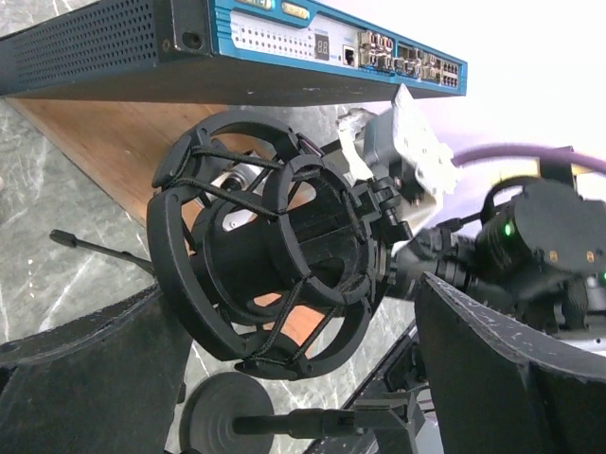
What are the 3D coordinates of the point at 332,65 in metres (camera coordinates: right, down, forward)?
(0.022, -0.115, 0.291)

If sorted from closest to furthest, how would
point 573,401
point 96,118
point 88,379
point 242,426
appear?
point 573,401 → point 88,379 → point 242,426 → point 96,118

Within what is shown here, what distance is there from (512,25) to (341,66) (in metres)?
0.599

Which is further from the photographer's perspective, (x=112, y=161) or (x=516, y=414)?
(x=112, y=161)

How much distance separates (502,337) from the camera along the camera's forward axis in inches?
3.31

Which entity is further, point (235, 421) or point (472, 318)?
point (235, 421)

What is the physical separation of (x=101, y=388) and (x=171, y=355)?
0.038m

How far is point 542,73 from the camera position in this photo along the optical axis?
712 millimetres

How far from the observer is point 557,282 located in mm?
232

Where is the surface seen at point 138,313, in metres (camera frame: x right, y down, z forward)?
(-0.040, 0.021, 0.101)

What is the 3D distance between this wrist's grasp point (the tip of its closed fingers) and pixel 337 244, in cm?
4.3

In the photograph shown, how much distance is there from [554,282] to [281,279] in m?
0.175

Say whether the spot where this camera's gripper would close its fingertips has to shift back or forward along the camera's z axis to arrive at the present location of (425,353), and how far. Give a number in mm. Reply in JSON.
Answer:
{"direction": "back", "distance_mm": 20}

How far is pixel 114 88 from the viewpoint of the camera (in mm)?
327

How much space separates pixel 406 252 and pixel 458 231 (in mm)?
454

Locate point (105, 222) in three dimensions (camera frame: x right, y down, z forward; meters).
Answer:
(-0.199, -0.004, 0.422)

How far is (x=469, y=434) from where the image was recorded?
0.091 metres

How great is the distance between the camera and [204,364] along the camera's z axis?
443 mm

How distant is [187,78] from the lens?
0.289 m

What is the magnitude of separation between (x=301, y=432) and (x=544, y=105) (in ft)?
2.320

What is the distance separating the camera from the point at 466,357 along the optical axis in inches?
3.65

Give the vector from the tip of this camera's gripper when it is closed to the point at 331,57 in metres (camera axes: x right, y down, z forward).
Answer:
(0.019, -0.138, 0.138)

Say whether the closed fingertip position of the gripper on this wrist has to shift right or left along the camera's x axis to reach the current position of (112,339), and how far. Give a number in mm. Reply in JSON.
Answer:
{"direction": "left", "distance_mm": 42}

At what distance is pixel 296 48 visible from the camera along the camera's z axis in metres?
0.256

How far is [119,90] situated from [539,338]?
362mm

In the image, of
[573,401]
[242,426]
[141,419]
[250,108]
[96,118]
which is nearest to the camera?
[573,401]

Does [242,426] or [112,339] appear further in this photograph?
[242,426]
